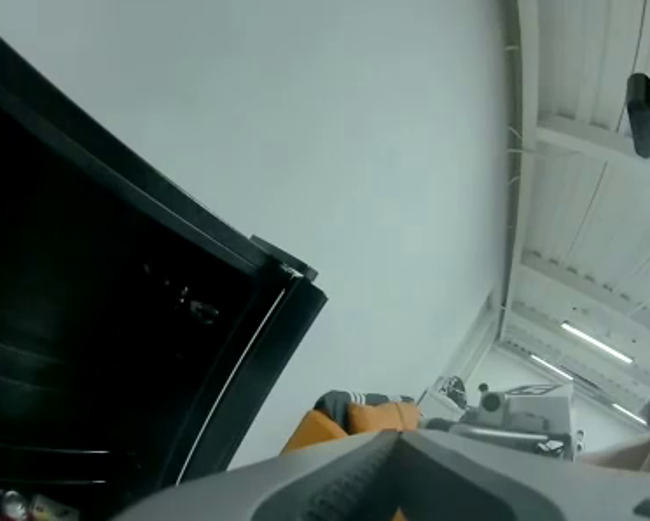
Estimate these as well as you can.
- Please determine whether the spot at (240, 320) is closer to the camera than the spot at (282, 446). Write 1 for yes and 0 for no.
- 1
- I need to know: is the spot at (546, 170) nearer the camera than the spot at (437, 411) is? Write 1 for yes and 0 for no.
- 1
- Estimate the distance from the camera to the spot at (283, 152). Use millimetres.
- 708 mm
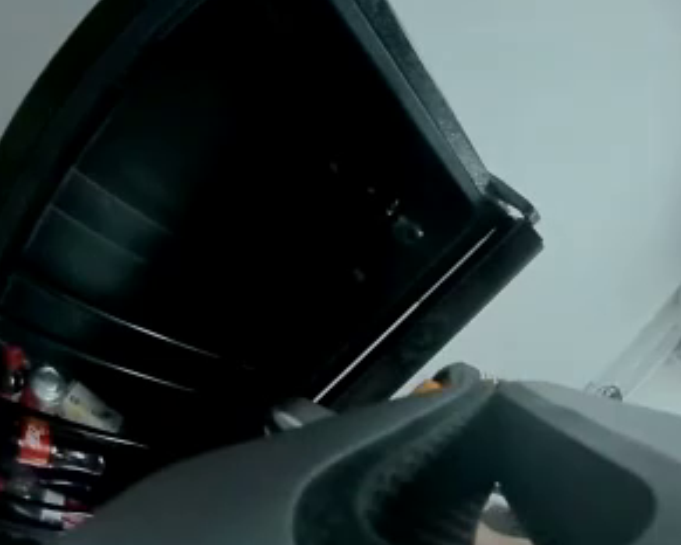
- Please determine whether the spot at (628, 316) is closer to the camera than the spot at (466, 73). Write 1 for yes and 0 for no.
- 0
- I need to know: is the spot at (352, 3) nearer the camera than the spot at (436, 134) is? Write 1 for yes and 0 for no.
- 1
- Estimate the distance from the camera to the spot at (501, 45). Use millimetres.
- 608 mm
